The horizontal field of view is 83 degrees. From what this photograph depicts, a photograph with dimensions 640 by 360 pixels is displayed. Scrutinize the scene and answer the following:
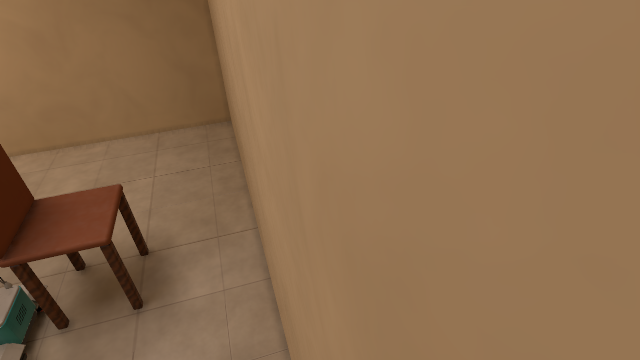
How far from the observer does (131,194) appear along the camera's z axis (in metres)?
2.624

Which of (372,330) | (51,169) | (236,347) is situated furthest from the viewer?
(51,169)

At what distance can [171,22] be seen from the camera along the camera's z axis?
2944 millimetres

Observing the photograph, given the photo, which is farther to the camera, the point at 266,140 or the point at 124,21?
the point at 124,21

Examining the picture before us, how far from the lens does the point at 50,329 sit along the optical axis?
175.4 cm

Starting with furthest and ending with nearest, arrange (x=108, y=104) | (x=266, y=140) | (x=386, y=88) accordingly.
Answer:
(x=108, y=104)
(x=266, y=140)
(x=386, y=88)

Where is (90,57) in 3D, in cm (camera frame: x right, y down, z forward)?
(-183.5, -97.9, 291.0)

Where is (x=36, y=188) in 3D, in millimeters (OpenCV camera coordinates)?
(-2128, 64, 2732)

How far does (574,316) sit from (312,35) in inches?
8.95

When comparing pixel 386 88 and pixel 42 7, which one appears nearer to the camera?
pixel 386 88

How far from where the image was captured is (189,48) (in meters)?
3.089

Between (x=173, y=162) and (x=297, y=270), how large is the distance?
8.530 ft

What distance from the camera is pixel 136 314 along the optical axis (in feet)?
5.918

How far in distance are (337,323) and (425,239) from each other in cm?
26.5

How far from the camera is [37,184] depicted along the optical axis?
277.5 cm

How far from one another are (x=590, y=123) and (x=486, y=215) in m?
0.045

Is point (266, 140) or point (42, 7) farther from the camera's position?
point (42, 7)

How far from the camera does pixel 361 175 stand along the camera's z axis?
21.8 centimetres

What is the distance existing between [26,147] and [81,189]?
0.942 metres

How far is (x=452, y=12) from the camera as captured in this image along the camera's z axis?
0.110 m

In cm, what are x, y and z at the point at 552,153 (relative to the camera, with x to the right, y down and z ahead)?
(5.5, -0.6, 8.6)

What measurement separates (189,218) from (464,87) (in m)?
2.460

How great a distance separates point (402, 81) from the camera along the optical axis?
5.80 inches
